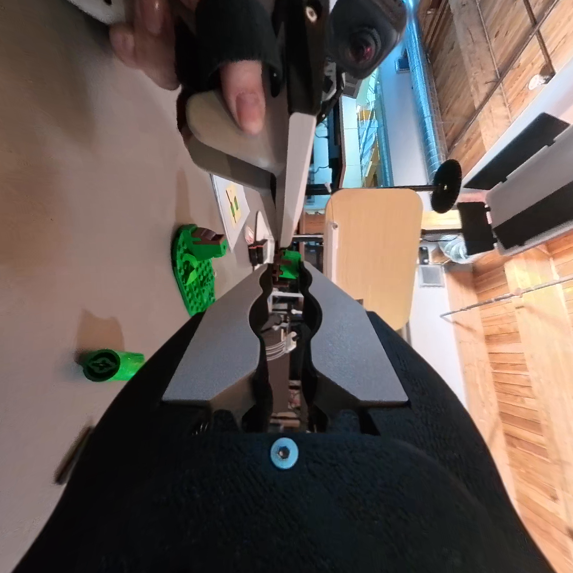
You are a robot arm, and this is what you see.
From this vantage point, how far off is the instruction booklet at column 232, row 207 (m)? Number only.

0.350

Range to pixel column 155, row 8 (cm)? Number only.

10.1

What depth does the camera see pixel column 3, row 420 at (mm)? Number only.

88

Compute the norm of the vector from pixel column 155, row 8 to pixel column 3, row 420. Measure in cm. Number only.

17.4

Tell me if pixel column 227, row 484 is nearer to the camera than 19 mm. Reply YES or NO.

NO

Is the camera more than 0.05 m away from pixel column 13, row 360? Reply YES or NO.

YES

